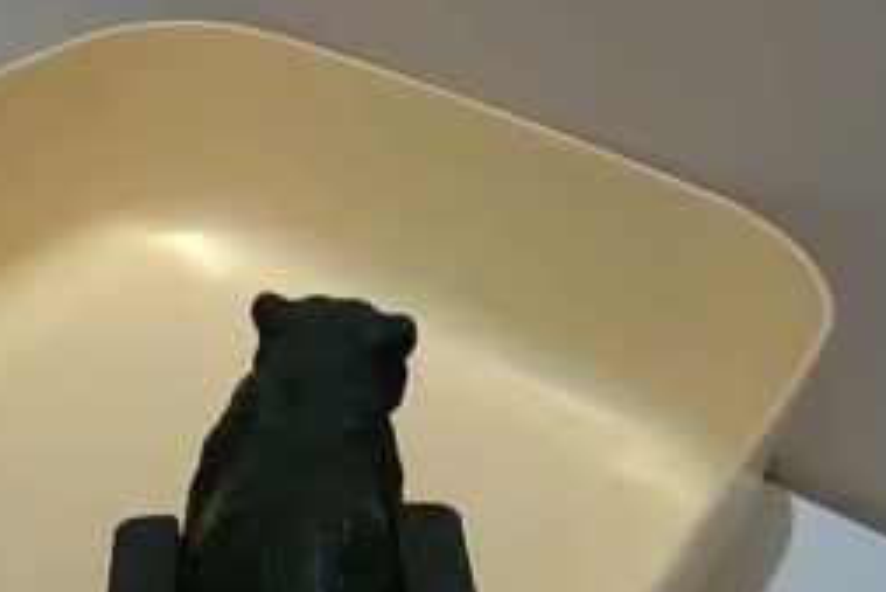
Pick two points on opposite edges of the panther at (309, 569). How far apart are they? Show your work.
Real size ≈ 2.5 cm
Edge pixels: (183, 571), (400, 569)
Size in the image = √((400 − 183)² + (571 − 569)²) = 217 px
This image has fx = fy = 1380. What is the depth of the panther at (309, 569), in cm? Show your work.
Depth = focal length × real size ÷ size in the image = 1380 × 2.5 ÷ 217 = 15.9 cm
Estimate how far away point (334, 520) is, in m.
0.158
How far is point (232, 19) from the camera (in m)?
0.471
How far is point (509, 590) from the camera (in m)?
0.372
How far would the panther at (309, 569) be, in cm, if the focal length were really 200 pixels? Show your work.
Depth = focal length × real size ÷ size in the image = 200 × 2.5 ÷ 217 = 2.3 cm
